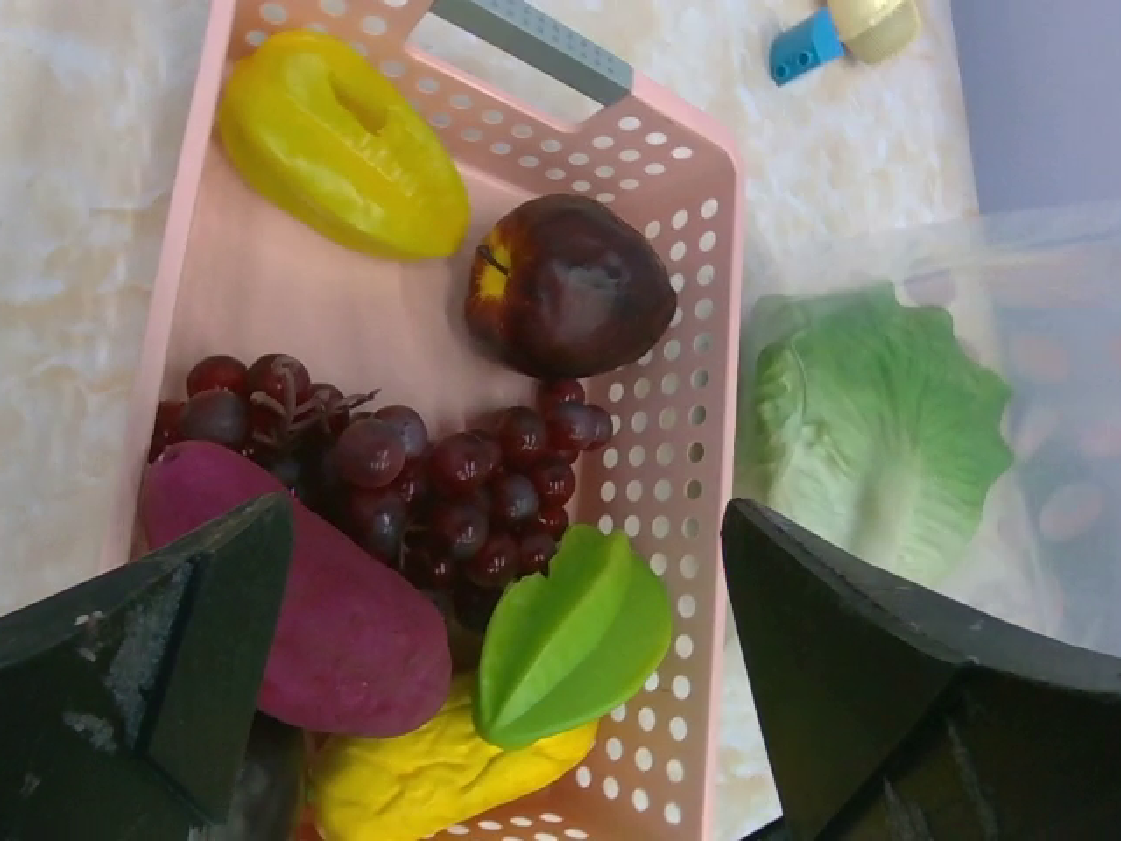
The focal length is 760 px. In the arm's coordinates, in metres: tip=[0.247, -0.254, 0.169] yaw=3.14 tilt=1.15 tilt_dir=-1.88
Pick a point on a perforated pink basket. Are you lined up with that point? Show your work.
Perforated pink basket: pixel (706, 298)
Going straight down, the gripper lands at: (359, 531)
Gap right in the picture: about 0.150 m
Gap up in the picture: about 0.097 m
Picture right, in the arm's axes = (cos(yaw), sin(yaw)) = (cos(3.14), sin(3.14)) = (-1.000, 0.002)
Picture up, in the arm's axes = (-sin(yaw), cos(yaw)) = (-0.002, -1.000)
Move = gap right * picture right + gap up * picture up = 0.150 * (-1.000, 0.002) + 0.097 * (-0.002, -1.000) = (-0.150, -0.097) m
New position = tip + move = (0.247, -0.254) + (-0.150, -0.097) = (0.097, -0.351) m
Distance to move = sqrt((-0.150)^2 + (-0.097)^2) = 0.179 m
Lined up (within 0.02 m)? 0.179 >= 0.02, so no
